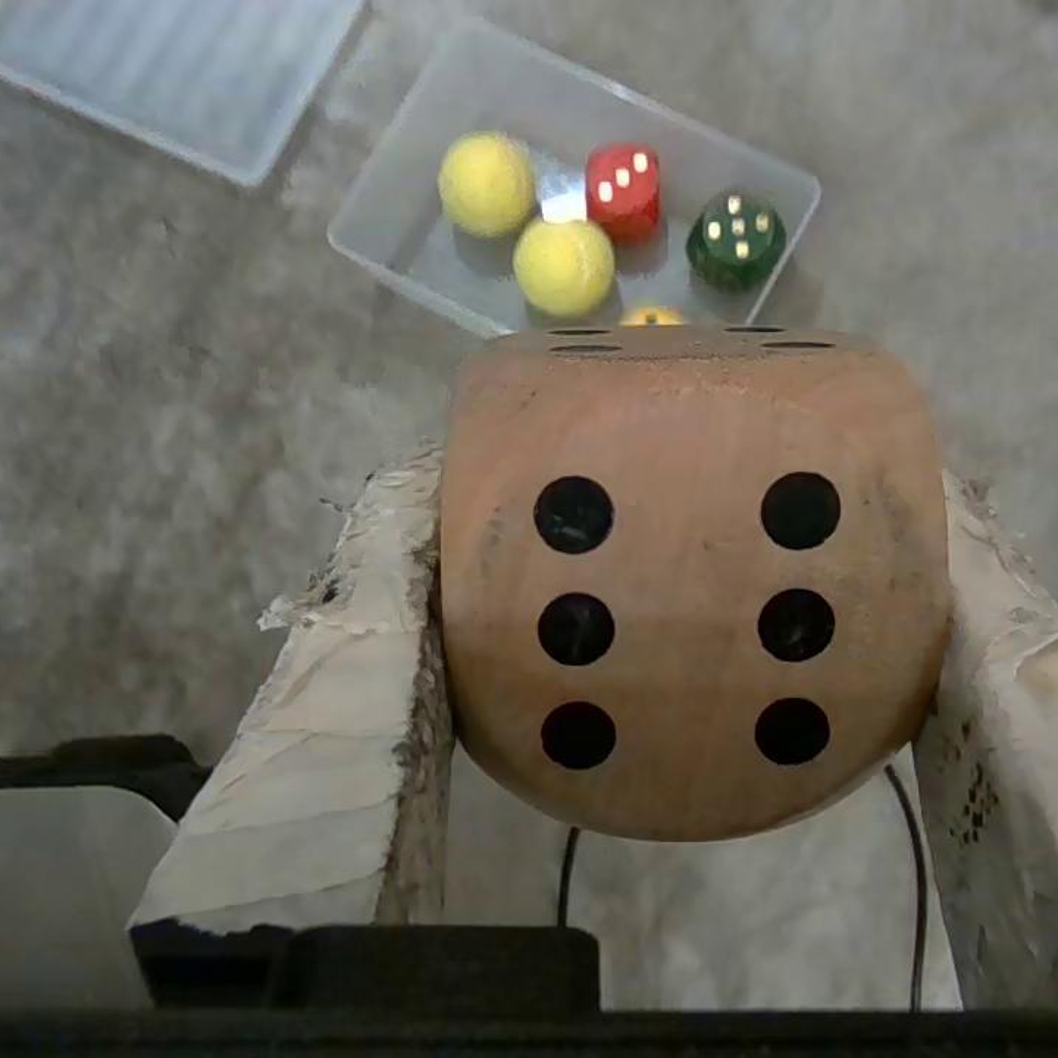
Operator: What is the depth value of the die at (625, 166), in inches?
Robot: 23.9 inches
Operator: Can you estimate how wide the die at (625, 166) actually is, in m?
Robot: 0.049 meters
